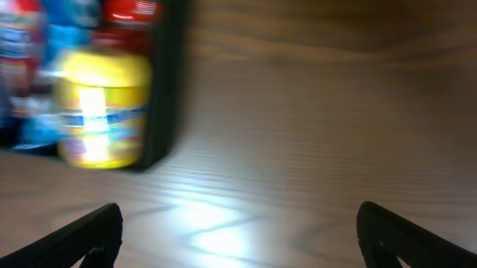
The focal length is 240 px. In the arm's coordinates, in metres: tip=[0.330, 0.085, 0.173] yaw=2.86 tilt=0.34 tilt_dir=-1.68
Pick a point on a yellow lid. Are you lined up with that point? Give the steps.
Yellow lid: pixel (93, 66)
Going straight down, the gripper lands at: (246, 147)
Gap right in the image ≈ -0.110 m
Gap up in the image ≈ 0.075 m
Image right, in the arm's axes = (cos(yaw), sin(yaw)) = (cos(2.86), sin(2.86)) = (-0.961, 0.278)
Image up, in the arm's axes = (-sin(yaw), cos(yaw)) = (-0.278, -0.961)
Move = gap right × image right + gap up × image up = -0.110 × (-0.961, 0.278) + 0.075 × (-0.278, -0.961) = (0.085, -0.103) m
Target = tip + move = (0.330, 0.085) + (0.085, -0.103) = (0.415, -0.018) m
Length of the move = √(0.085² + (-0.103)²) = 0.134 m
Lined up (within 0.02 m)? 0.134 ≥ 0.02, so no
